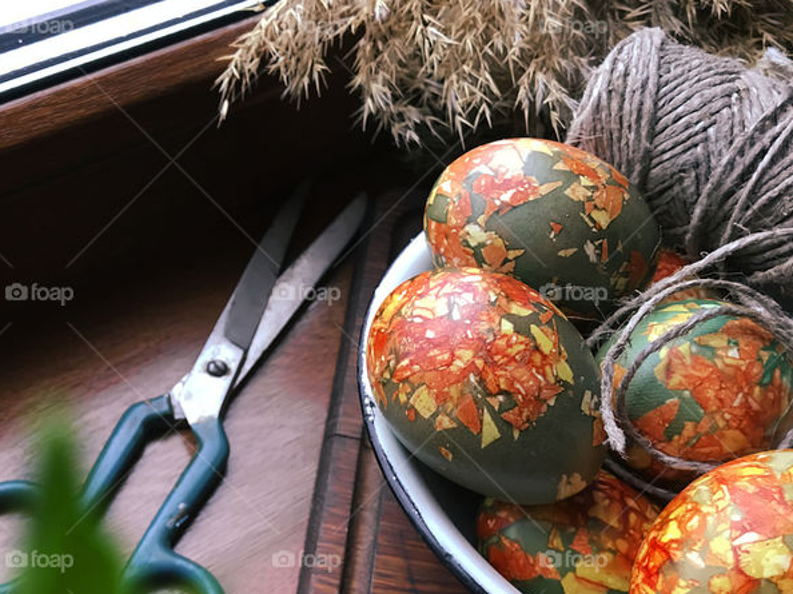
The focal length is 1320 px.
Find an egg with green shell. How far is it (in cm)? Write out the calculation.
Pixel: (544, 223)
Edges: (434, 186), (653, 258)
Apparent span = sqrt((653 - 434)^2 + (258 - 186)^2) = 231 px
Actual span ≈ 6.3 cm
Distance = focal length * actual span / apparent span = 1320 * 6.3 / 231 = 36.0 cm
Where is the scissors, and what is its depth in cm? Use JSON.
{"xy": [167, 415], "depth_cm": 39.9}
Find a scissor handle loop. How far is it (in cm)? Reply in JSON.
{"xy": [183, 569], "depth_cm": 36.3}
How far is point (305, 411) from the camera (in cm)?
41.6
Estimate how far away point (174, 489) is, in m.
0.384
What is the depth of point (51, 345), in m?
0.425
